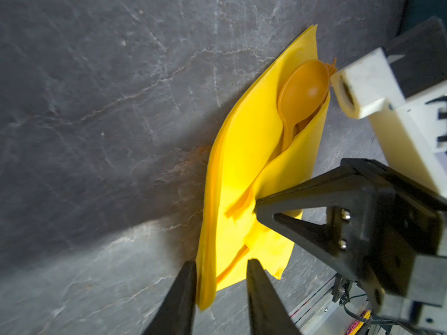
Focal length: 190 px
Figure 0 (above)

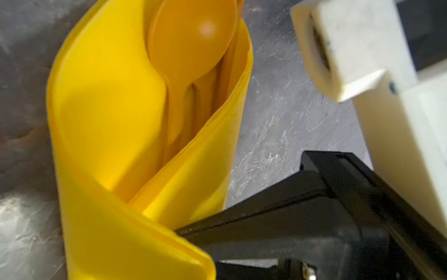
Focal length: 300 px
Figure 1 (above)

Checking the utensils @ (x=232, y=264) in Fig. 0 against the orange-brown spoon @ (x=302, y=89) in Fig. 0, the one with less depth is the orange-brown spoon.
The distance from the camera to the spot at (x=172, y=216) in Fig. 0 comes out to 4.8 inches.
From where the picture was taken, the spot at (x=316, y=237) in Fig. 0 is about 6.0 inches away.
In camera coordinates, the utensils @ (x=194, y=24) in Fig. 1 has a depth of 4.9 inches.
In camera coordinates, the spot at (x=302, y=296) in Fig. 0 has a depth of 11.9 inches.
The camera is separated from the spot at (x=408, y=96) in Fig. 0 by 4.1 inches.
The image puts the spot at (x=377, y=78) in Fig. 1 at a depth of 3.8 inches.
